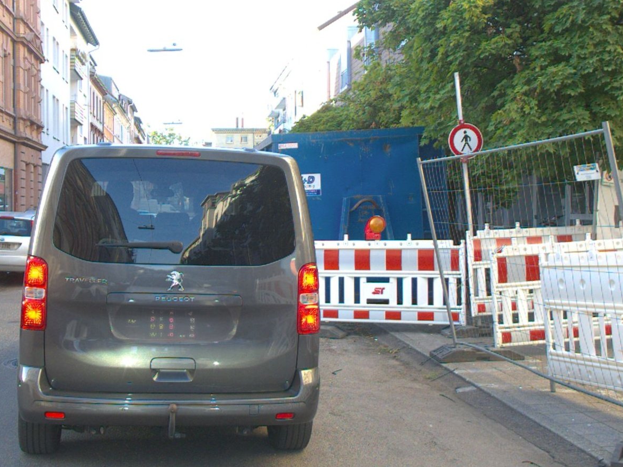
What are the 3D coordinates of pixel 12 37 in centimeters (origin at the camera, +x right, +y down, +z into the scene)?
(-1139, -711, 3164)

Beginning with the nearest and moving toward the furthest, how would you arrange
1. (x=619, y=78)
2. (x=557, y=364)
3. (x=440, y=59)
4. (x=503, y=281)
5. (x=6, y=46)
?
(x=557, y=364)
(x=503, y=281)
(x=619, y=78)
(x=440, y=59)
(x=6, y=46)

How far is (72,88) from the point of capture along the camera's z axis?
52.8 meters

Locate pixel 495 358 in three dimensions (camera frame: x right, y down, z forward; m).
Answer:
(1.83, 1.19, 8.76)

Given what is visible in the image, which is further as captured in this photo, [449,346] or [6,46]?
[6,46]

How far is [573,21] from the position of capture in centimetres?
970

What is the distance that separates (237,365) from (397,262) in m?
6.01

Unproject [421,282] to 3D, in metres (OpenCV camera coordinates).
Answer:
(1.59, 0.67, 12.57)

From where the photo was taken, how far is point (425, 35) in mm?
11707

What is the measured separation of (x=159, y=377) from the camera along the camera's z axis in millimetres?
4844

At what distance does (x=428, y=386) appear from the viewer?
781 centimetres

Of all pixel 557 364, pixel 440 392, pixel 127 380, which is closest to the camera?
pixel 127 380

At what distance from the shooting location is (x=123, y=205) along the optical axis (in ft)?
16.3

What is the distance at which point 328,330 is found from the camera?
521 cm

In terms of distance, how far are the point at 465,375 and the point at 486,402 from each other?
104cm

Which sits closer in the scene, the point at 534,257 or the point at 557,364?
the point at 557,364

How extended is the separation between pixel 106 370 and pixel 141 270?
0.57 m

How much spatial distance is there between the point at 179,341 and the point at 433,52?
7458 mm

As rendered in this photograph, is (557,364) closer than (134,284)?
No

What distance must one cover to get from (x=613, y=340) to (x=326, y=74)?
56.0m

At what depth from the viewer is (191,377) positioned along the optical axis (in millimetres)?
4881

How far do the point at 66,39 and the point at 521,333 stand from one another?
141 ft

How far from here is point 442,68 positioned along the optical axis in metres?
12.1
